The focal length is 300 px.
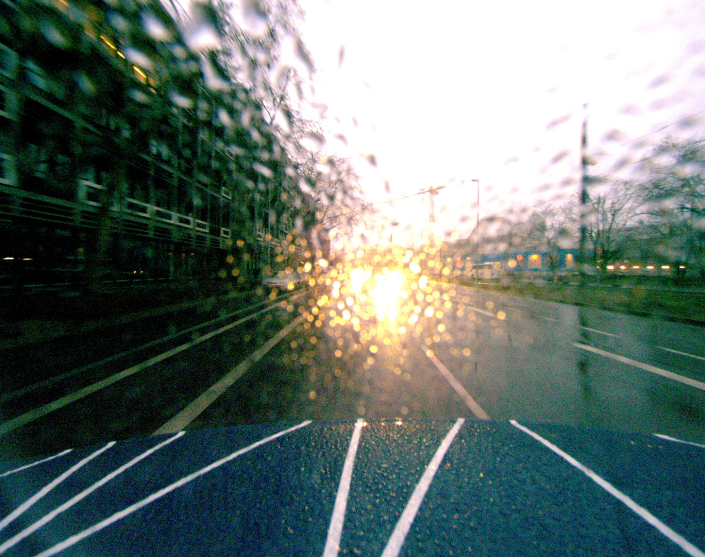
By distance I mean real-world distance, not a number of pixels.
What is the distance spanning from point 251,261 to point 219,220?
5.56m

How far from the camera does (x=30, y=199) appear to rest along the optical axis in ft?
40.1

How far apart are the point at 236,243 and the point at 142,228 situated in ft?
38.3

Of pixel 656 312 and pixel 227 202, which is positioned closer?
pixel 656 312

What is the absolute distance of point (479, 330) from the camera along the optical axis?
8.38m

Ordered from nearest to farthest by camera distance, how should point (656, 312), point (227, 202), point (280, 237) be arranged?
point (656, 312) → point (227, 202) → point (280, 237)

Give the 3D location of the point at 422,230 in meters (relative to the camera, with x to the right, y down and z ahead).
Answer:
(10.73, -7.35, 44.89)

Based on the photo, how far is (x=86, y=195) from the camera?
15609mm

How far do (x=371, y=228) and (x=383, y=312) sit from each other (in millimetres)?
31080

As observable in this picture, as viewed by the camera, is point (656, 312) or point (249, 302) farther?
point (249, 302)

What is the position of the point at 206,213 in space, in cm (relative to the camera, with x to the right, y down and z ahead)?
(-1527, -678, 3142)

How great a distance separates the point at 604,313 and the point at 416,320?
6.82 metres

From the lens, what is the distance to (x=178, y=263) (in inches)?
960

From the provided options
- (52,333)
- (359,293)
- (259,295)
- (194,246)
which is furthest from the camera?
(194,246)

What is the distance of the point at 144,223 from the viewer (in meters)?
18.7

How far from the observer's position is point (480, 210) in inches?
937

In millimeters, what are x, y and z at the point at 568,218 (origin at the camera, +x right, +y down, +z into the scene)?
(34854, -9701, 46731)

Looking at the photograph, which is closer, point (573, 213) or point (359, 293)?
point (359, 293)

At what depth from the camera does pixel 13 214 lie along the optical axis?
11.7m

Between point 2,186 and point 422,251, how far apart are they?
135ft

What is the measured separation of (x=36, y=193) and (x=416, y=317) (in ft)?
56.7

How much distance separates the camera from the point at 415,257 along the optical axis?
159 ft

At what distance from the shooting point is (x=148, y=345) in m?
6.92
